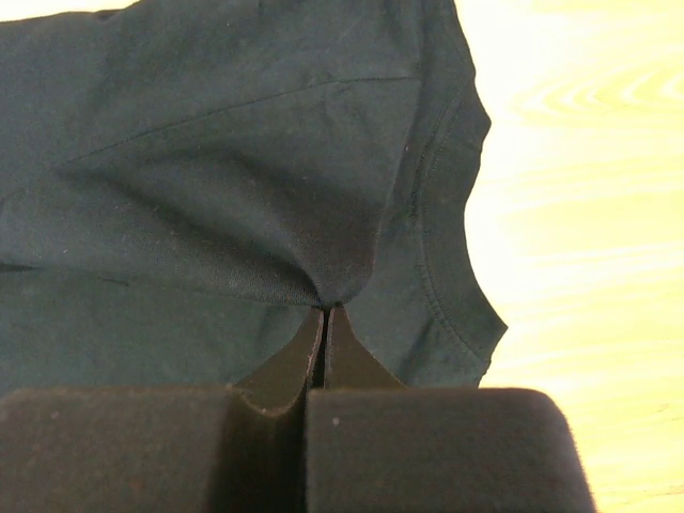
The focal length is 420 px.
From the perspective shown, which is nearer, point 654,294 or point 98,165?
point 98,165

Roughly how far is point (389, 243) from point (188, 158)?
115mm

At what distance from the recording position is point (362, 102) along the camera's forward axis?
21.4cm

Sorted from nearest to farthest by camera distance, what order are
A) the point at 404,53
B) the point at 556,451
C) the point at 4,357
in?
1. the point at 556,451
2. the point at 404,53
3. the point at 4,357

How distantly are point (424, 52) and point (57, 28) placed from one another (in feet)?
0.58

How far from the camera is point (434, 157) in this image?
22.7 centimetres

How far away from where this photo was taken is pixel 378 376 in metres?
0.09

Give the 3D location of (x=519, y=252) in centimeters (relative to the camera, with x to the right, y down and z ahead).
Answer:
(10.5, -0.4, 25.2)

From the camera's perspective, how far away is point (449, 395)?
34mm

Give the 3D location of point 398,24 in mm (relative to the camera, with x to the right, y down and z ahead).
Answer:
(27, -116, 207)

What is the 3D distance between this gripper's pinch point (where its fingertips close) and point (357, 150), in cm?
10.5

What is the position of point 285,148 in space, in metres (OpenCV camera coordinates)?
(-0.030, -0.058, 0.219)

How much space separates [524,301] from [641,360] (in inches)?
3.86

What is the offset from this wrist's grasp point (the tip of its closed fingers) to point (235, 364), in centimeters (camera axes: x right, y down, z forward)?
(-5.9, 4.3, 9.9)

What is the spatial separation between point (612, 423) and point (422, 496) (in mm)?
335

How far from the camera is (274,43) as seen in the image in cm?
20.7

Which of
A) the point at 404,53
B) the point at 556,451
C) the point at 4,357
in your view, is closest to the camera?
the point at 556,451

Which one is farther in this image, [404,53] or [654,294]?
[654,294]

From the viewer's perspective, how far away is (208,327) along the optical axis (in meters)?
0.24

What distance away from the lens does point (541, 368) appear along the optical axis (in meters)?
0.28

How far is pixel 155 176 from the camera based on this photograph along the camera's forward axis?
0.703 ft

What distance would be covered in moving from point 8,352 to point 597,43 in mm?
368

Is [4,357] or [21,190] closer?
[21,190]

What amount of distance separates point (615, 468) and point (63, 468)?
376 millimetres

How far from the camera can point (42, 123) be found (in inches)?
8.21

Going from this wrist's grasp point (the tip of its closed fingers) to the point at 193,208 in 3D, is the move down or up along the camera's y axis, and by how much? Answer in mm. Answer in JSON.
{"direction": "up", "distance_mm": 45}

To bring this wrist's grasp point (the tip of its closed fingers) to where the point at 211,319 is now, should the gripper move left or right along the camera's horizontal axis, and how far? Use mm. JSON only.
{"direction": "left", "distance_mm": 71}
